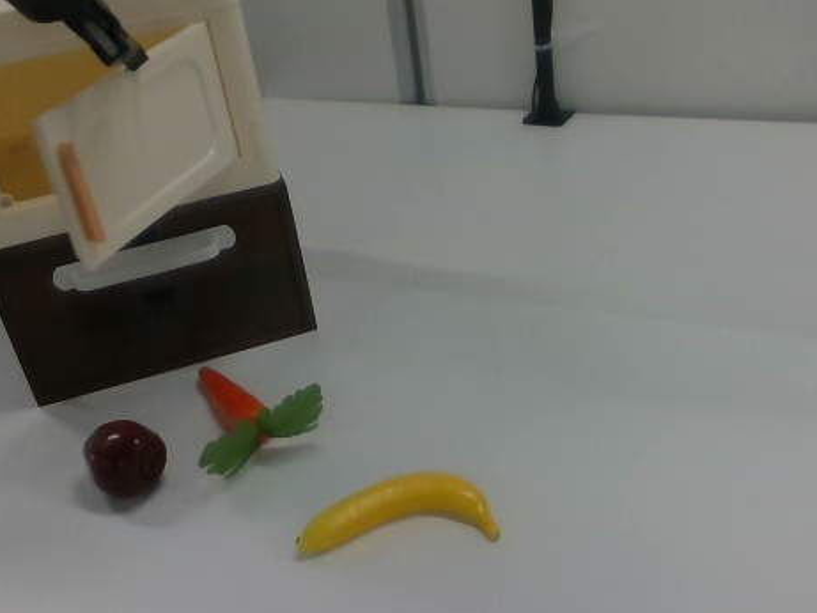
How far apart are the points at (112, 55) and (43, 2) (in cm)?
7.4
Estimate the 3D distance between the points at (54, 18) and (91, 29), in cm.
3.4
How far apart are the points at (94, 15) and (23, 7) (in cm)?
5.8
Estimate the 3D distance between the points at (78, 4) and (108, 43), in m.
0.04
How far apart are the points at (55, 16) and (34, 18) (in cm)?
1.9
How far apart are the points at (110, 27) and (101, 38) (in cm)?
4.5
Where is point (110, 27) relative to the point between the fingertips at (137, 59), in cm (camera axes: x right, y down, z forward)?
-0.6, -1.1, -6.9
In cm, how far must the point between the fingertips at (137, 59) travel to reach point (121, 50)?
10.5
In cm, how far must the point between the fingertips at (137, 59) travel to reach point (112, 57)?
10.6
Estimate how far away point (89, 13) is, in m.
0.92
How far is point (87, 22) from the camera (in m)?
0.93
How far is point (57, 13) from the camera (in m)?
0.90
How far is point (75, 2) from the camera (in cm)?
90.2
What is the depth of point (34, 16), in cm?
90.3
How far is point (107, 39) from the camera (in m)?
0.93
